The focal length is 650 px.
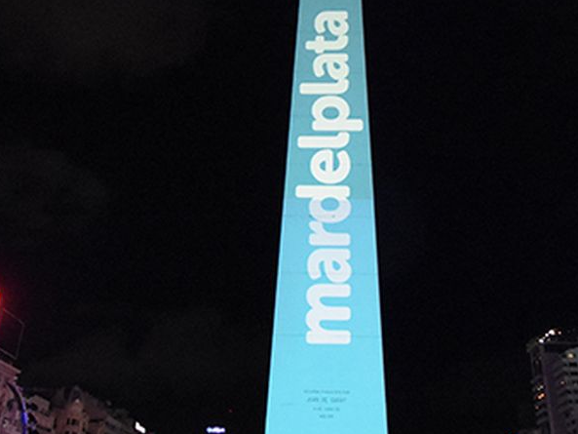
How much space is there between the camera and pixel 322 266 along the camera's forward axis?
15997mm

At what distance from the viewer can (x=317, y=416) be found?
14.6 m

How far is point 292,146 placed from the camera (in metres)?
17.4

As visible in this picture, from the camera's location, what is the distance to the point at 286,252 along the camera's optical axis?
16.2 meters

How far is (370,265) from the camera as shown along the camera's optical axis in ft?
52.4

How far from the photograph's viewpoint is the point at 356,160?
17062 millimetres

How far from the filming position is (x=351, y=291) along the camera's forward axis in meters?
15.7

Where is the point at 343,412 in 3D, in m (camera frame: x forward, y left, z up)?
(14.59, -1.28, -4.42)

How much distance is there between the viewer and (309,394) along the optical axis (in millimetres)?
14795

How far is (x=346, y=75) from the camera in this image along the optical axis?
715 inches
